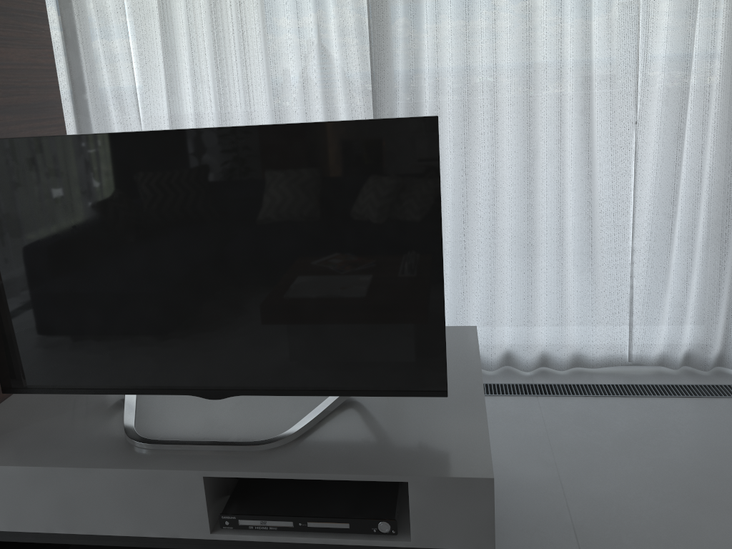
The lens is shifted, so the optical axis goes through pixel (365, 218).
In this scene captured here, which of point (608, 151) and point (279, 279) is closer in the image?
point (279, 279)

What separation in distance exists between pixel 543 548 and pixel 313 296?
106 cm

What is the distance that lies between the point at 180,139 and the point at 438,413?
0.97 metres

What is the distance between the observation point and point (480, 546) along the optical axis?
4.73 feet

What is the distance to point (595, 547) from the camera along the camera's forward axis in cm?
186

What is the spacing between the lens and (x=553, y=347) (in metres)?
2.92

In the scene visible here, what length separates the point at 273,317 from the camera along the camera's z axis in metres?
1.60

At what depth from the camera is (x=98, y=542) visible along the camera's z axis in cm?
157

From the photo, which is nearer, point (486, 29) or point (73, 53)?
point (486, 29)

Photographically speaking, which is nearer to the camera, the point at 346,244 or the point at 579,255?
the point at 346,244

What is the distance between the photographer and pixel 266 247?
1564 millimetres

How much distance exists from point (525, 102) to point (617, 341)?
1169 millimetres

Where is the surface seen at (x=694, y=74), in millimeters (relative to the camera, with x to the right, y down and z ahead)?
(1361, -594, 2616)

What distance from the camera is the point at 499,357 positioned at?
2.96 meters

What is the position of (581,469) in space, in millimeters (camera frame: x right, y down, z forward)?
(757, 882, 2218)

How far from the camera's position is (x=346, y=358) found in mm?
1603

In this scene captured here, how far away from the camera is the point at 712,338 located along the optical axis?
9.14ft

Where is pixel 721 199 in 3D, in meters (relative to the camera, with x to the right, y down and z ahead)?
(1.50, -0.08, 2.67)

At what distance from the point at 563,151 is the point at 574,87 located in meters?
0.27

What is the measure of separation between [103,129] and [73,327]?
1.53 metres

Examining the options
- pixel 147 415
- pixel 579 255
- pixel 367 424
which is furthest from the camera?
pixel 579 255

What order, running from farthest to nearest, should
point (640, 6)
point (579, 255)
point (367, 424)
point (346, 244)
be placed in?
point (579, 255) > point (640, 6) > point (367, 424) > point (346, 244)

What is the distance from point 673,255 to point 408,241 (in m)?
1.77
